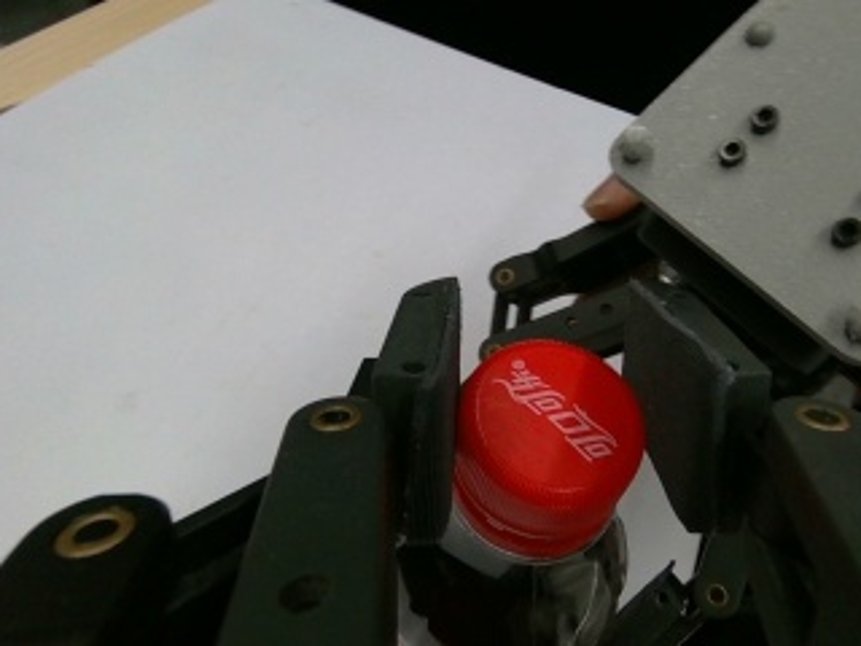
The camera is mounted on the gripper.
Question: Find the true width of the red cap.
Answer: Approximately 2.9 cm

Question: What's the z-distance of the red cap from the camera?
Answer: Approximately 9.1 cm

